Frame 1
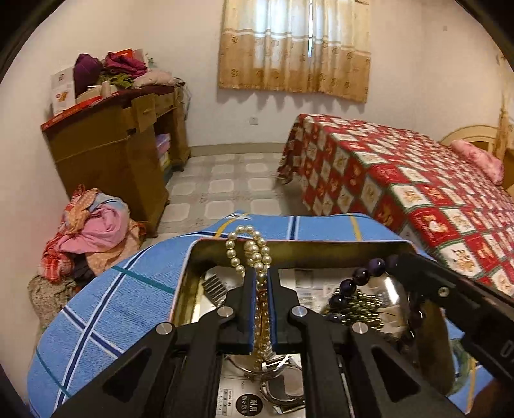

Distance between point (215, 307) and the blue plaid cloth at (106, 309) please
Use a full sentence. Measured point to point, point (215, 307) and the blue plaid cloth at (106, 309) are 11.1 centimetres apart.
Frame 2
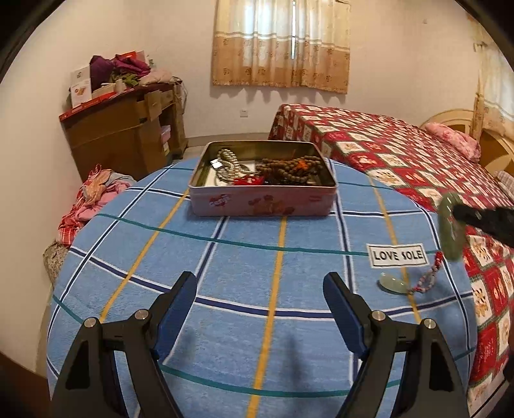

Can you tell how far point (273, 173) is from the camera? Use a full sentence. Looking through the camera, point (273, 173) is about 29.2 centimetres away.
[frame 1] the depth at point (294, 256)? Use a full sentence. As far as I can tell, point (294, 256) is 16.4 centimetres from the camera.
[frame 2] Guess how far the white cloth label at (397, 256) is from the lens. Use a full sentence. The range from the camera to the white cloth label at (397, 256) is 20.7 centimetres.
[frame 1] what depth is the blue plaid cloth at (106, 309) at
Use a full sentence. The blue plaid cloth at (106, 309) sits 13.1 centimetres from the camera.
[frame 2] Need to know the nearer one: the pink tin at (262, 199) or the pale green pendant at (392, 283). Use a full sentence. Between the pink tin at (262, 199) and the pale green pendant at (392, 283), the lens is nearest to the pale green pendant.
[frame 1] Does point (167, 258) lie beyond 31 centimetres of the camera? no
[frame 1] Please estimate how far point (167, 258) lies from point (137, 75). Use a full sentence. distance from point (167, 258) to point (137, 75) is roughly 132.4 centimetres
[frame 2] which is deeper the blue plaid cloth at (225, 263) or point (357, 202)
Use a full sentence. Of the blue plaid cloth at (225, 263) and point (357, 202), the more distant from the viewpoint is point (357, 202).
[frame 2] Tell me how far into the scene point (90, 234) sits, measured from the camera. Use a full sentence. Point (90, 234) lies at roughly 21.1 centimetres from the camera.
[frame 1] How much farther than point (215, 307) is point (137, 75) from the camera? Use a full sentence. Compared with point (215, 307), point (137, 75) is farther from the lens by 66.2 centimetres.
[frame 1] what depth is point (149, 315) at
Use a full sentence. The camera sees point (149, 315) at a depth of 13.8 centimetres.
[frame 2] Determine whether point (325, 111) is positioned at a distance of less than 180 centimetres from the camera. yes
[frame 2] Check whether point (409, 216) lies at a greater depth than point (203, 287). yes
